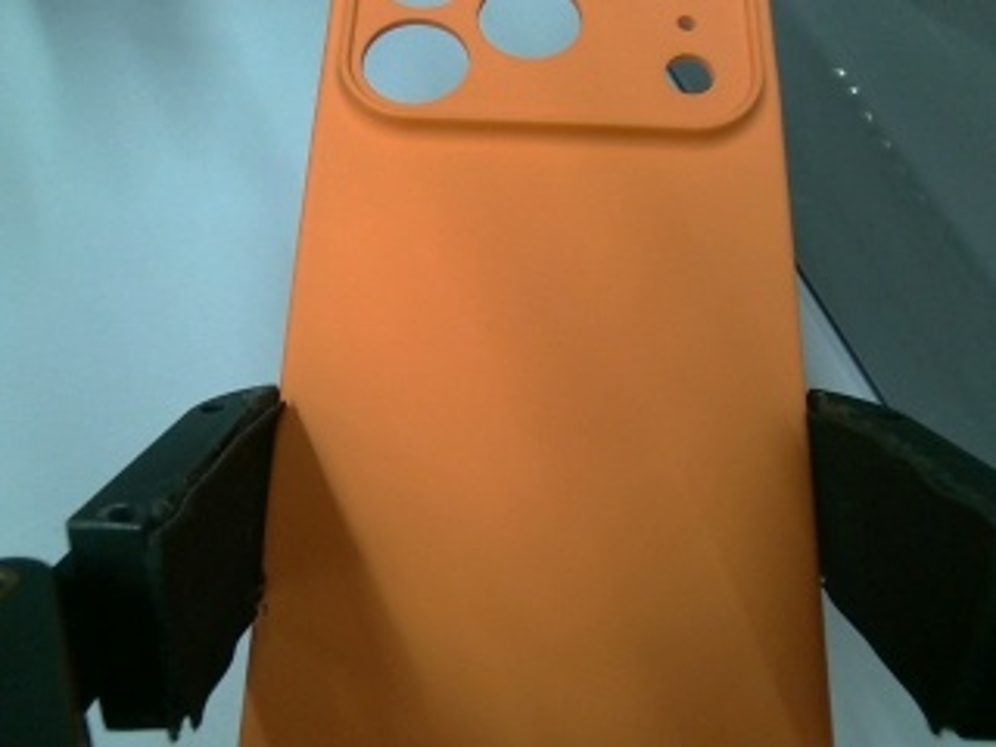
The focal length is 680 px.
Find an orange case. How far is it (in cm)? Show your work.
Pixel: (540, 561)
Edge pixels: (284, 373), (801, 373)
Size in the image = 801 - 284 = 517 px
Actual size ≈ 6.4 cm
Depth = focal length * actual size / size in the image = 680 * 6.4 / 517 = 8.4 cm
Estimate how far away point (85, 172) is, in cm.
17.9
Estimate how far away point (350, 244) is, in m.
0.089
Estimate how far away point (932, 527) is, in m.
0.064
